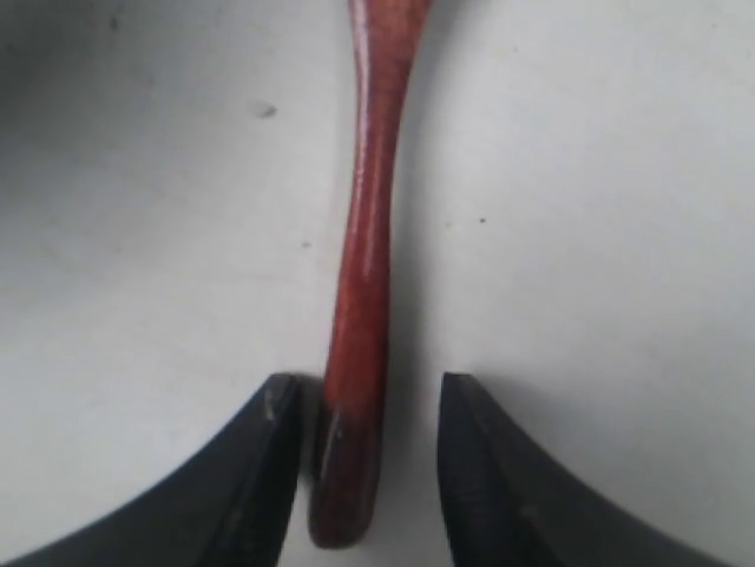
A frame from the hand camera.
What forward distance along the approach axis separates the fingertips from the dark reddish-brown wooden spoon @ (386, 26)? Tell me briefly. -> 8 millimeters more.
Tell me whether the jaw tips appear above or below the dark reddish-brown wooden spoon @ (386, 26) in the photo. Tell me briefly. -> In the photo, the jaw tips are below the dark reddish-brown wooden spoon @ (386, 26).
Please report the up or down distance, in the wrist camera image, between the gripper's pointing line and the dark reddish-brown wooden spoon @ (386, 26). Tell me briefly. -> Looks like 74 millimeters up.
